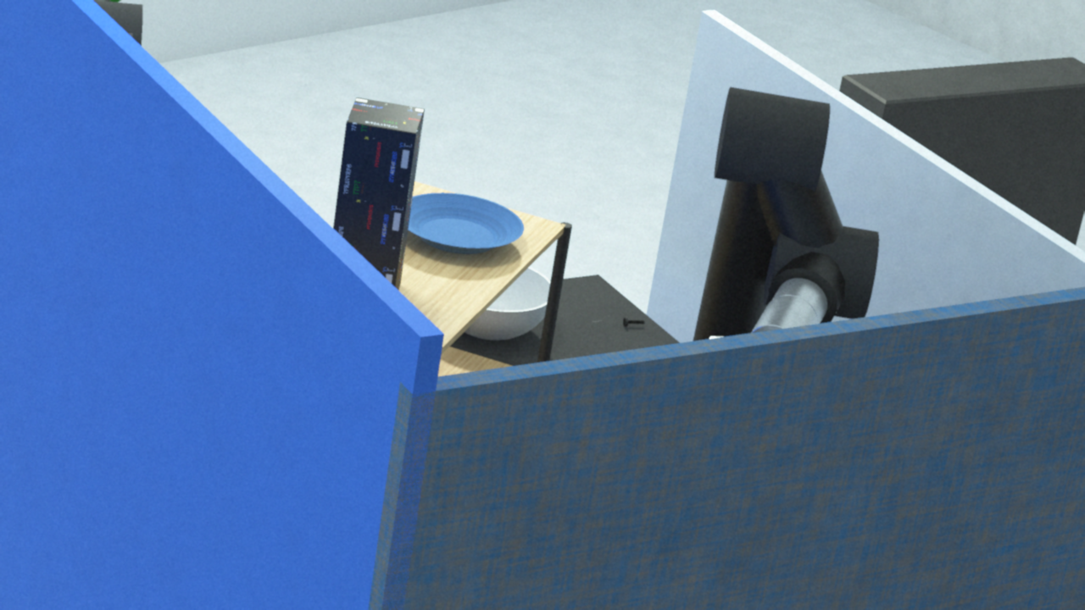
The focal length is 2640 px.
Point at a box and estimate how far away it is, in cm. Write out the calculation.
Location: (379, 182)
Endpoints: (338, 188), (411, 198)
Size in the image = sqrt((411 - 338)^2 + (198 - 188)^2) = 74 px
True size ≈ 7.8 cm
Distance = focal length * true size / size in the image = 2640 * 7.8 / 74 = 278.3 cm
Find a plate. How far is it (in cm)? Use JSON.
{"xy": [463, 223], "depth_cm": 308.8}
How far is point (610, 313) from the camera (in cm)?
343.0
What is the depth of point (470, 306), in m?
2.901
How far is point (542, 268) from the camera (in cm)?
525.5
